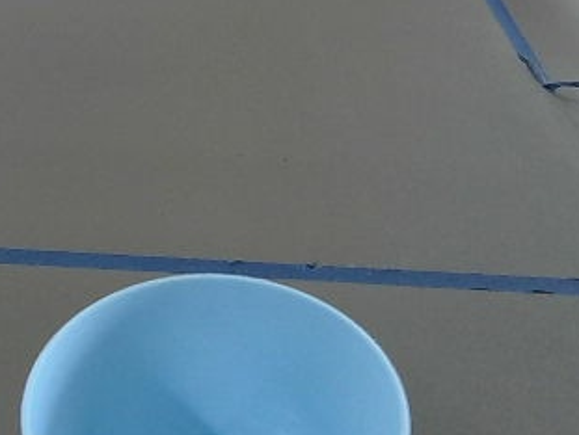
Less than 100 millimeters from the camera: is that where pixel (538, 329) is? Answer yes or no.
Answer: no
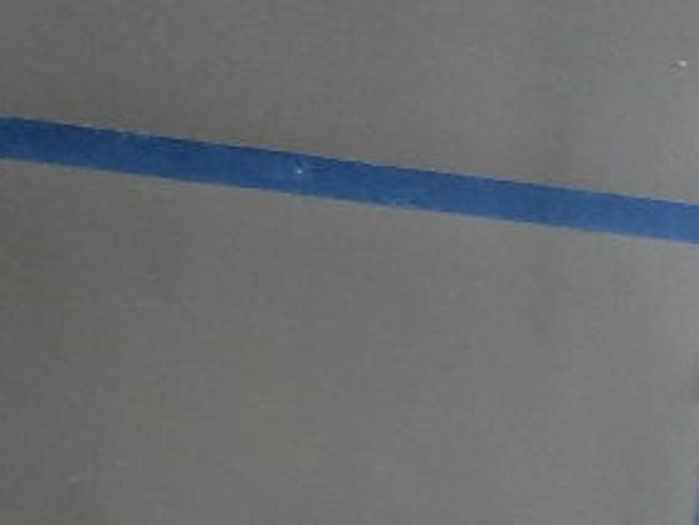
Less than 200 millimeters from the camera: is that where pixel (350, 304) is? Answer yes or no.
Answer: no
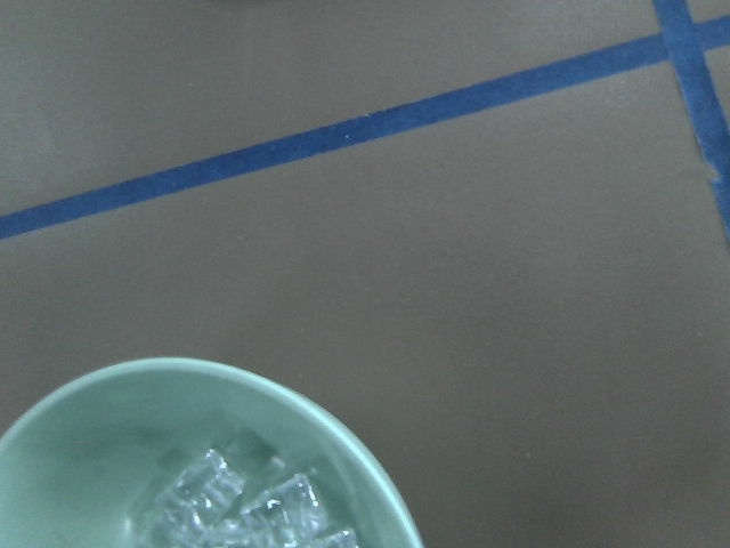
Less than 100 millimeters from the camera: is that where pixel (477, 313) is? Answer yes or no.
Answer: no
